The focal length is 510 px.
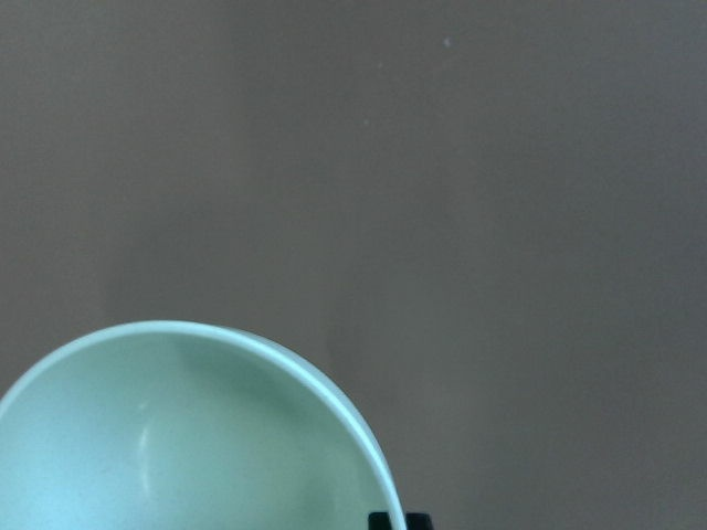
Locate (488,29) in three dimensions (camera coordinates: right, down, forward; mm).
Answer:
(50, -87, 190)

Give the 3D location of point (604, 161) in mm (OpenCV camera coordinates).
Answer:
(89, -36, 182)

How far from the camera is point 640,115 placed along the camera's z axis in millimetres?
177

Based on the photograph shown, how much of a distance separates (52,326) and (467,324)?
0.221 metres

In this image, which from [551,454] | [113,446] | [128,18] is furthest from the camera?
[128,18]

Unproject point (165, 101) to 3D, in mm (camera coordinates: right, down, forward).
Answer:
(-88, -76, 238)

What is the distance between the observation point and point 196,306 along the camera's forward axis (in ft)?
0.803

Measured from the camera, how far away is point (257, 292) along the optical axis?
23.3cm

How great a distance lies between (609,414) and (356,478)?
97mm

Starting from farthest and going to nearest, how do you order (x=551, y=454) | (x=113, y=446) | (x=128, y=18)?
(x=128, y=18) → (x=551, y=454) → (x=113, y=446)

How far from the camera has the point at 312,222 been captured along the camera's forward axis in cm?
22.1

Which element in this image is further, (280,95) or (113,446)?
(280,95)

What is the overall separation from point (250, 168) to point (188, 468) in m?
0.125

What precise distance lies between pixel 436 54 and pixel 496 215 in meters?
0.066

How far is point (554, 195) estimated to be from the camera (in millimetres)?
189

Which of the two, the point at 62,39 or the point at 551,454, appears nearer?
the point at 551,454

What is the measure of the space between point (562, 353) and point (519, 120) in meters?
0.089

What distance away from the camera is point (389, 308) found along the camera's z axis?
0.701ft

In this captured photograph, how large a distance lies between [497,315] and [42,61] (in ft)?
0.832

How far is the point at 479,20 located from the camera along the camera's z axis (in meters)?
0.190

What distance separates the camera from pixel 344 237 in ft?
0.711

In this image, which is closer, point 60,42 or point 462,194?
point 462,194

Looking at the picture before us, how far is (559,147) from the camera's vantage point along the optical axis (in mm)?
186
